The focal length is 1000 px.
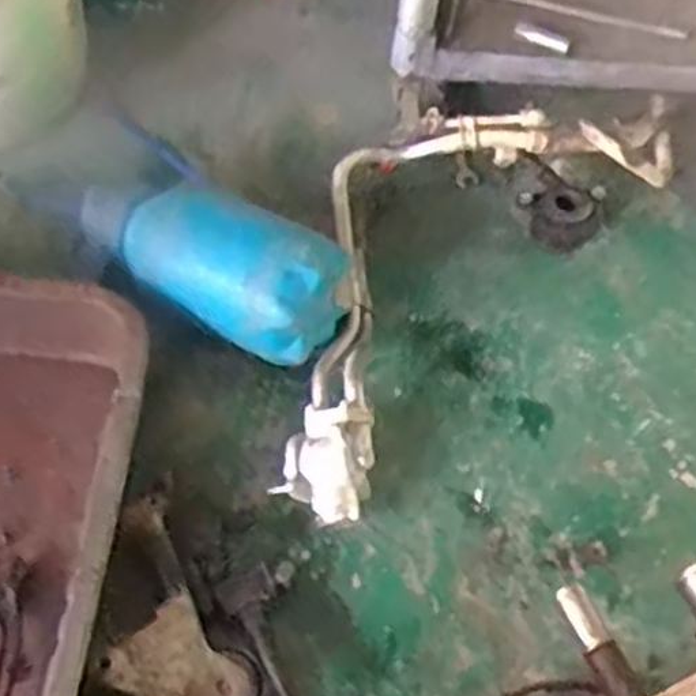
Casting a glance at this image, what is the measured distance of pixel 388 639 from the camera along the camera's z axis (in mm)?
871

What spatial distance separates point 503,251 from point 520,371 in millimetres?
150

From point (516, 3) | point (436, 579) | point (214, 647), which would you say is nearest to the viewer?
point (214, 647)

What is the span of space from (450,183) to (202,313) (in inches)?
14.27

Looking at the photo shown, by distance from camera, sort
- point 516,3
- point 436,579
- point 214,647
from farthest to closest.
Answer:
point 516,3
point 436,579
point 214,647

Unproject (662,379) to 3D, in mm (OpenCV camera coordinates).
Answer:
(345, 35, 1069)

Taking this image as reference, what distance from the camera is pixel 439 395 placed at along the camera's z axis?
103.3 centimetres

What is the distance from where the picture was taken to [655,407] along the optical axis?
1050mm

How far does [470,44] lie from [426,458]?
476 mm

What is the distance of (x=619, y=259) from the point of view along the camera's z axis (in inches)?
45.48

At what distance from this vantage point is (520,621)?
2.995 ft

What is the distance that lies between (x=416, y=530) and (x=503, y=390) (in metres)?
0.19

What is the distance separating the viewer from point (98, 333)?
3.330 feet

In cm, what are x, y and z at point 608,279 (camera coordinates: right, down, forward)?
(29.7, -7.6, 112.7)

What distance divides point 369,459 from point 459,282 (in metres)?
0.27

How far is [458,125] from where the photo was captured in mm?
1094

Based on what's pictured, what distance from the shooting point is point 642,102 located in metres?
1.21

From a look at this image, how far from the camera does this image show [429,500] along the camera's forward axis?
0.96 m

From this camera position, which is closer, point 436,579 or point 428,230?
point 436,579

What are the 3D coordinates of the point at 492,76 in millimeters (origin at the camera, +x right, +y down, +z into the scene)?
(173, -317, 1200)

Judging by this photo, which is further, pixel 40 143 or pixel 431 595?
pixel 40 143

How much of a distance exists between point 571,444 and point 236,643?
0.40 metres
